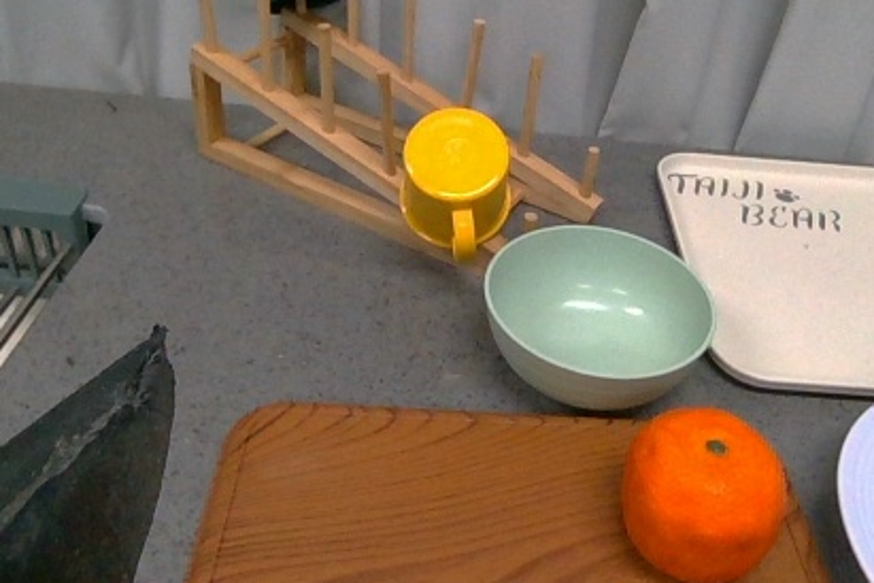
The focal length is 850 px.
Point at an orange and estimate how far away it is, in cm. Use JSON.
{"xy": [702, 494], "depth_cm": 36.6}
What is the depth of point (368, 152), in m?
0.624
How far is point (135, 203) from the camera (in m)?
0.651
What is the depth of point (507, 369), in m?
0.526
